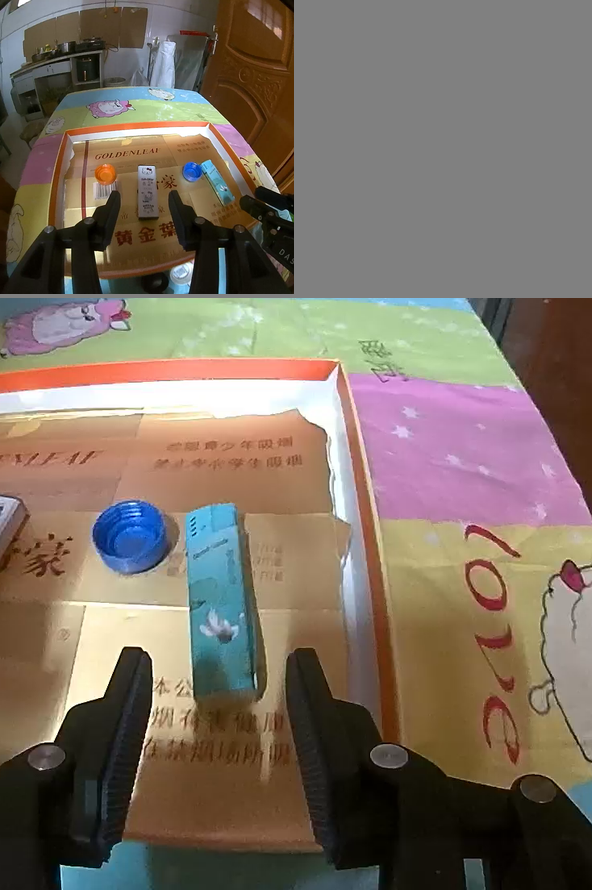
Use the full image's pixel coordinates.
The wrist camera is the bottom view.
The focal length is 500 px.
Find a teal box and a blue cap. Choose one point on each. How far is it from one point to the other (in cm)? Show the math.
Teal box: pixel (220, 594), depth ≈ 18.1 cm
Blue cap: pixel (129, 537), depth ≈ 21.0 cm
Difference across the image ≈ 4.4 cm
Depth difference = 21.0 - 18.1 = 2.9 cm
Total distance = √(difference across the image² + depth difference²) = √(4.4² + 2.9²) = 5.3 cm
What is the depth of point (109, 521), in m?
0.208
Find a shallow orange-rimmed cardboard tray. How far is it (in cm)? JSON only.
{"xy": [111, 380], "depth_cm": 26.8}
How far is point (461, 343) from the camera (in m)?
0.337
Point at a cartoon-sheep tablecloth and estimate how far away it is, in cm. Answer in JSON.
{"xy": [458, 465], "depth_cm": 24.5}
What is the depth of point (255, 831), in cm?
13.9
